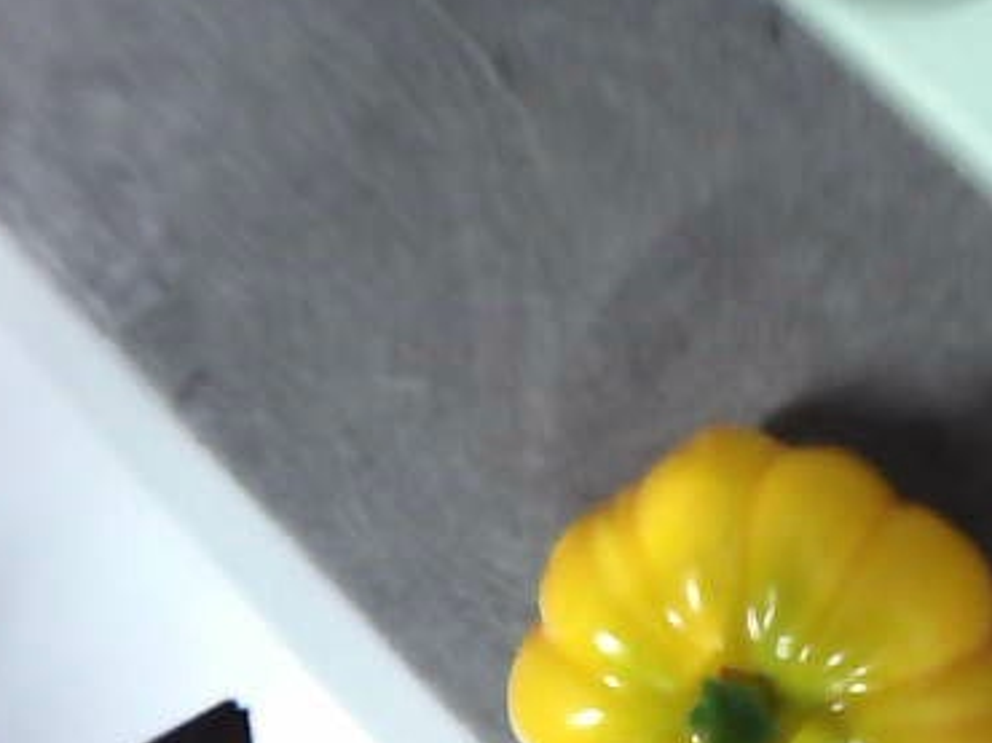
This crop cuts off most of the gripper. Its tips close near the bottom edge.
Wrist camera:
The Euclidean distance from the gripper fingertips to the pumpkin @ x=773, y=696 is 5.6 cm.
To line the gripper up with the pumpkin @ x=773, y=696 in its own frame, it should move 1.4 cm to the right and 2.6 cm down.
